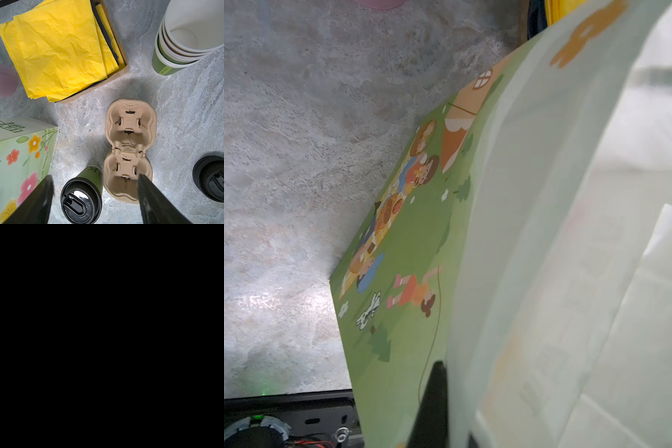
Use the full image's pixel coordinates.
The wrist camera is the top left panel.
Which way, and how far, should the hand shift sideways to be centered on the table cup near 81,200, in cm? About 2.5cm left, I think.
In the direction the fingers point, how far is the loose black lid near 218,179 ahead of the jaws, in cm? Still 11.2cm.
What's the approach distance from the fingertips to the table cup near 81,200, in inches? Approx. 3.3in.
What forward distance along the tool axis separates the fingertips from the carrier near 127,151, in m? 0.147m ahead.
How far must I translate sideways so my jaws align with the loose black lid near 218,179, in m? 0.264m right, roughly.
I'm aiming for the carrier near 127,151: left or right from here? I'm going with right.
